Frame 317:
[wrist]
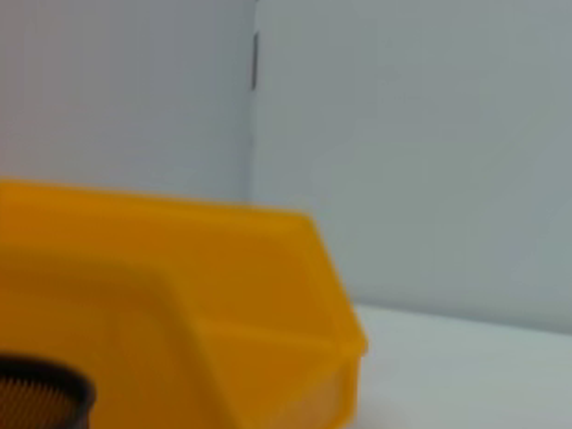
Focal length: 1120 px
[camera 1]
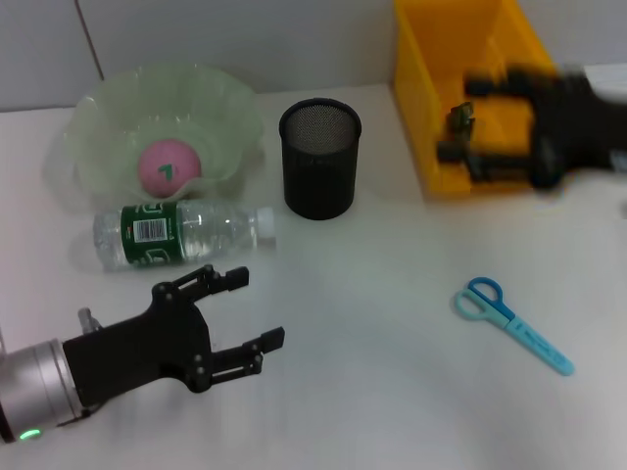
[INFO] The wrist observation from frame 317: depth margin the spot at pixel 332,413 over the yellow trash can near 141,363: 3.2 inches.
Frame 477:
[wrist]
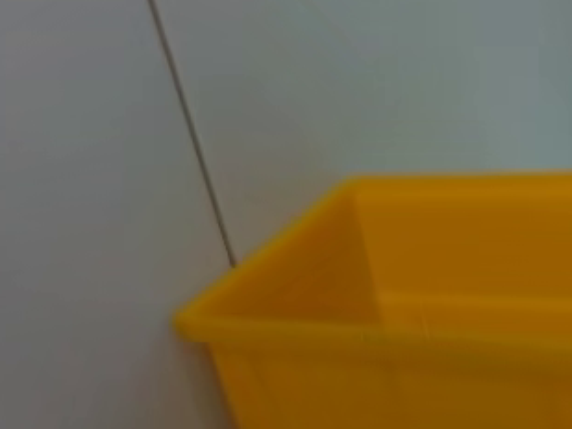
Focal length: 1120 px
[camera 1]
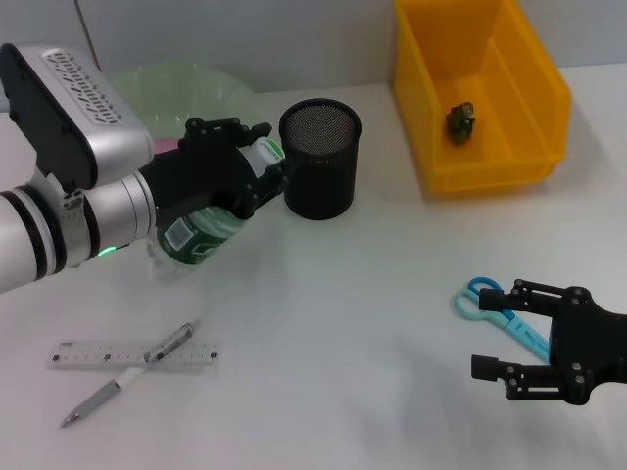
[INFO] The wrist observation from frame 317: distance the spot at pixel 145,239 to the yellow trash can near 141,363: 5.8 inches.
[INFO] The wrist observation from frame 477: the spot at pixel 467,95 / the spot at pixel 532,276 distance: 7.1 inches.
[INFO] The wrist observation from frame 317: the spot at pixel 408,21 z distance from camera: 32.9 inches.
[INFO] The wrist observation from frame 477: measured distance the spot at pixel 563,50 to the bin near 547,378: 17.5 inches.
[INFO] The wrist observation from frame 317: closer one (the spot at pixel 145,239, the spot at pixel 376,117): The spot at pixel 145,239.
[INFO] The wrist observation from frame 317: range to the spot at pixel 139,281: 16.9 inches.
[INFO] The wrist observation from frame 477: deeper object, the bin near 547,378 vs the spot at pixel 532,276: The spot at pixel 532,276.
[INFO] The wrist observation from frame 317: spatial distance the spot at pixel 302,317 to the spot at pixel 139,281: 5.4 inches.
